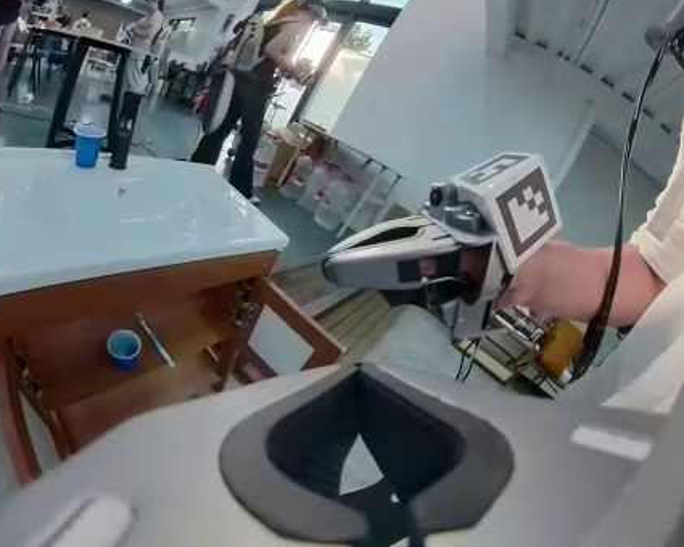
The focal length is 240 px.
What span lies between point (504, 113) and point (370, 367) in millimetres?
2644

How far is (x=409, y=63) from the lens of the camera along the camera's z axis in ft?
6.343

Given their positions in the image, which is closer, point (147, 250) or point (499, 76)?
point (147, 250)

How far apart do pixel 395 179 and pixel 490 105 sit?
3.951ft

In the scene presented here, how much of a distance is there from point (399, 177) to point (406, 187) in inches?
7.44

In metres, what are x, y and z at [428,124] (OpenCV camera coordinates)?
(0.845, -1.457, 2.025)

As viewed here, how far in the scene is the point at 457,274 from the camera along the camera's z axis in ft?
0.571

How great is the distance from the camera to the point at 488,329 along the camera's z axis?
205mm

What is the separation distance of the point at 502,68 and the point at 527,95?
367mm

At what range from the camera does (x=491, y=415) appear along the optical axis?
0.061 metres

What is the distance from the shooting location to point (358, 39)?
2.412m

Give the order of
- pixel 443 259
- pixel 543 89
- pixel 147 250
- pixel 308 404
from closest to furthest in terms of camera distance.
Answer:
1. pixel 308 404
2. pixel 443 259
3. pixel 147 250
4. pixel 543 89

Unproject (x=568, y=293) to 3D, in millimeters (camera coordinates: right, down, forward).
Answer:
(232, 27, 193)

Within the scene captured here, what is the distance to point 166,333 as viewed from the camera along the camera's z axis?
528mm

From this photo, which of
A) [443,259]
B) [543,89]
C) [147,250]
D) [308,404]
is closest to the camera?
[308,404]

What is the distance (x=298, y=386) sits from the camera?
86 millimetres

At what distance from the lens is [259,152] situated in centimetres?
200.1

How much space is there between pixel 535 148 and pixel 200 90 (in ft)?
16.537

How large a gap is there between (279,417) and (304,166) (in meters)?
2.271

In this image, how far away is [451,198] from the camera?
18.6 cm

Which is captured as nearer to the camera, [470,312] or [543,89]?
[470,312]

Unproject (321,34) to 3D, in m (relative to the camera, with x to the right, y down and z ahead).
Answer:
(-0.377, -3.516, 2.617)

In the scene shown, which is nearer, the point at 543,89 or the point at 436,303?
the point at 436,303
